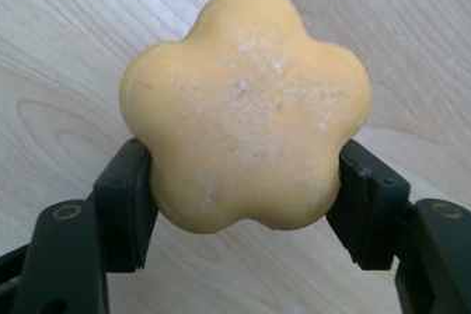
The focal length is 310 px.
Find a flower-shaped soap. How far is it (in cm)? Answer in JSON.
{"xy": [244, 96], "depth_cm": 6.7}
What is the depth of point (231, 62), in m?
0.066
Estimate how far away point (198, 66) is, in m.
0.066
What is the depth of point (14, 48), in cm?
13.8
